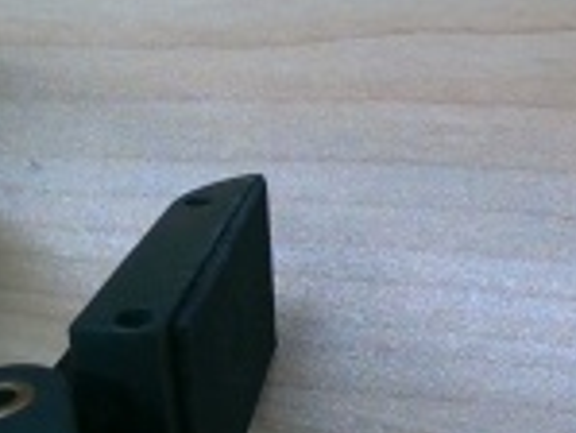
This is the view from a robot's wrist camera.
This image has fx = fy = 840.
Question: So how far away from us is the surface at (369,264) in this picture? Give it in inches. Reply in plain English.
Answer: Along the camera's viewing axis, the surface at (369,264) is 4.5 in out.

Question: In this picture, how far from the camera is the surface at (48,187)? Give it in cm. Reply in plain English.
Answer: The camera sees the surface at (48,187) at a depth of 12.6 cm.

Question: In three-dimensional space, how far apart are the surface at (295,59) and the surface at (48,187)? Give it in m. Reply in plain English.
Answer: The distance separating the surface at (295,59) and the surface at (48,187) is roughly 0.040 m.

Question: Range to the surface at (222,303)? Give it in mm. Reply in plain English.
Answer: The surface at (222,303) has a depth from the camera of 78 mm.

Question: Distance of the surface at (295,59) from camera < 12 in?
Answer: yes

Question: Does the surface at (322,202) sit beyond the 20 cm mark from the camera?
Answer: no

